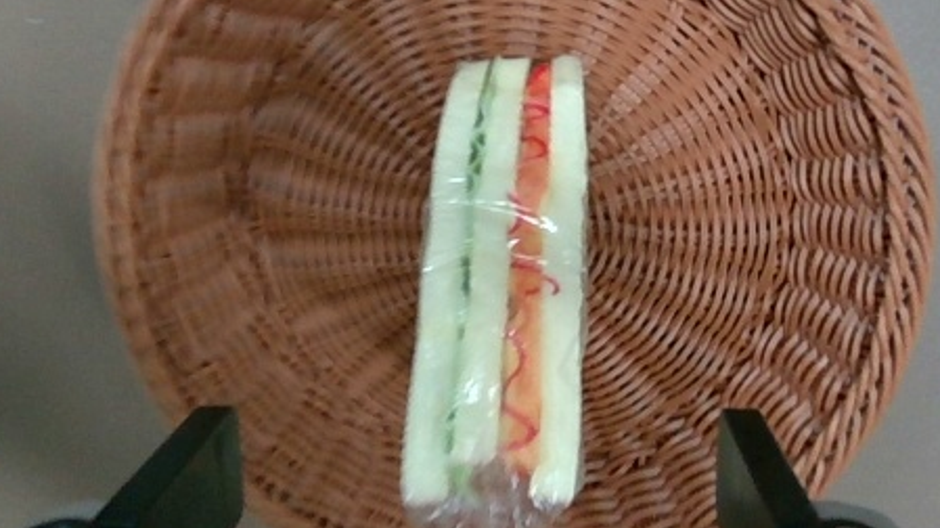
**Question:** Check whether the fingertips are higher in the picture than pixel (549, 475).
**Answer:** Yes

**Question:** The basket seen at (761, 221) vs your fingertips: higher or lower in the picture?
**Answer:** Higher

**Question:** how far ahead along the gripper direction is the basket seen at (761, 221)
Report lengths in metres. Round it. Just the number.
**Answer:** 0.16

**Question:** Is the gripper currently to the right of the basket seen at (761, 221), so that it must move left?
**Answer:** No

